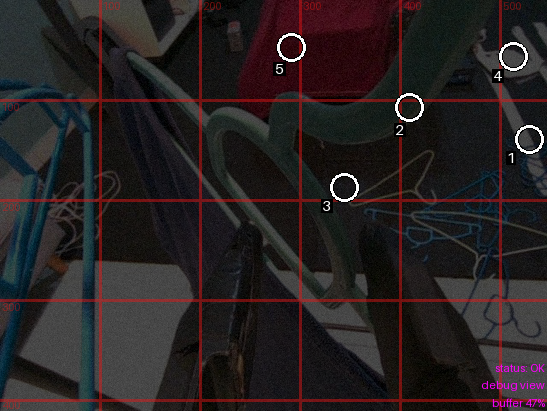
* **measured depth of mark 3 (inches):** 42.4
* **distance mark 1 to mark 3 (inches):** 23.8
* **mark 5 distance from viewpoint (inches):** 40.5
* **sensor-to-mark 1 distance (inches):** 43.0
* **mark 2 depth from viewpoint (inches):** 3.1
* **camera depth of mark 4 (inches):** 52.9
